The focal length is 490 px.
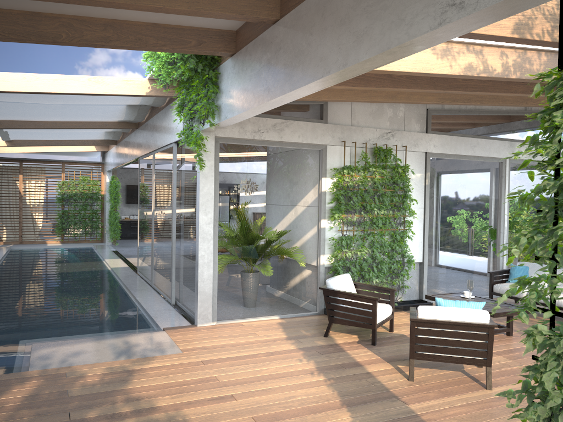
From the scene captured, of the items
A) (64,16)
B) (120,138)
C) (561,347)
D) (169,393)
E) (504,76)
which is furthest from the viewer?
(120,138)

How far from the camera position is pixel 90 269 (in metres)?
12.4

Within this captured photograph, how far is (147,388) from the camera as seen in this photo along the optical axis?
4544mm

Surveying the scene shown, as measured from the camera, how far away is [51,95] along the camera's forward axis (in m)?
7.87

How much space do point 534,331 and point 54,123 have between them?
11.0 m

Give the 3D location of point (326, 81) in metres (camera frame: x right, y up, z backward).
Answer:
(0.35, 1.00, -3.76)

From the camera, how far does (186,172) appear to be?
7.78 meters

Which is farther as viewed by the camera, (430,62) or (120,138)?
(120,138)

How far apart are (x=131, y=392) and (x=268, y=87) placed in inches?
122

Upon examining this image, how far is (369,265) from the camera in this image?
784 centimetres

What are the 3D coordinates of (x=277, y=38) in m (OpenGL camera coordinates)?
(-0.04, 1.57, -4.41)

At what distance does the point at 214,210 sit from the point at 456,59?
365 cm

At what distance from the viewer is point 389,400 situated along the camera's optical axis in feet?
14.4

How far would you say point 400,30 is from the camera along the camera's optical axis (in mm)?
2853

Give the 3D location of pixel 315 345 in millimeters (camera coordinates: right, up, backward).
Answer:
(422, -1656, -5984)

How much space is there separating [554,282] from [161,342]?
494cm

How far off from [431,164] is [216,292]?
4.37 meters

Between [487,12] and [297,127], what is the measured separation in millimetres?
5052

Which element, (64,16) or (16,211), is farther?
(16,211)

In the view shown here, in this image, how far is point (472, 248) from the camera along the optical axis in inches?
355

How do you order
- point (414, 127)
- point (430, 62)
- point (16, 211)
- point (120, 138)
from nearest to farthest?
point (430, 62) < point (414, 127) < point (120, 138) < point (16, 211)

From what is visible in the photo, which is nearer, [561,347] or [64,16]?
[561,347]

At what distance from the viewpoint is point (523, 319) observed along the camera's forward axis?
85.6 inches
